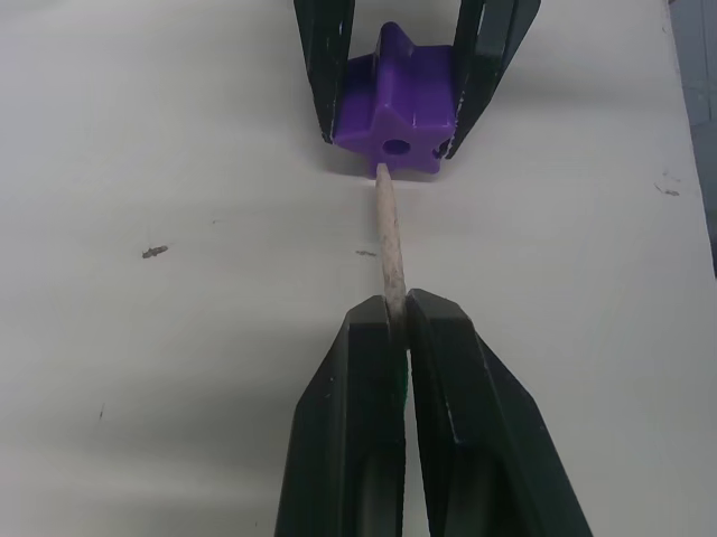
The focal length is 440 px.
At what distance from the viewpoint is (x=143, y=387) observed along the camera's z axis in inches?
4.47

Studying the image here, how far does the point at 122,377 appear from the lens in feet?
0.38

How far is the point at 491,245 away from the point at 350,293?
0.04 m

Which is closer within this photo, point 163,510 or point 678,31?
point 163,510

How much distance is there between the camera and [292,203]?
13.2 cm

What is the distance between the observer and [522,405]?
2.52 inches

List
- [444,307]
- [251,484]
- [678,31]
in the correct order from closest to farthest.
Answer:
[444,307] → [251,484] → [678,31]

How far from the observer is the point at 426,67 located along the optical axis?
11.9 cm

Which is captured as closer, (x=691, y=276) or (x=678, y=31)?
(x=691, y=276)

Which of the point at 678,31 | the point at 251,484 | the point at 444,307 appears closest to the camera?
the point at 444,307

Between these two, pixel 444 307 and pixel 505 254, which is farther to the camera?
pixel 505 254

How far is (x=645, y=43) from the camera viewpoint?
15.4cm

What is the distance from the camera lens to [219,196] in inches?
5.24

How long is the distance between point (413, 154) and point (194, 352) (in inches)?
3.13

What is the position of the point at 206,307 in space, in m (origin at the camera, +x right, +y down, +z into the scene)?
(-0.042, 0.011, 0.121)

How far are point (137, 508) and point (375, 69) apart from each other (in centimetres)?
12.5

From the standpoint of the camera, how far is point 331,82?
0.11 metres

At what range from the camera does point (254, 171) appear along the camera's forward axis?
0.14 meters

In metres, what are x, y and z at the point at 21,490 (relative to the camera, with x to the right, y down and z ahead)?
(-0.081, 0.054, 0.106)

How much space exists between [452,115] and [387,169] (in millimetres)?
25

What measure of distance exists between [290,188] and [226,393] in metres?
0.06

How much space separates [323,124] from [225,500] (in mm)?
97

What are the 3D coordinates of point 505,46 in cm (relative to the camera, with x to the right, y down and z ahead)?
(3.6, -5.4, 10.6)
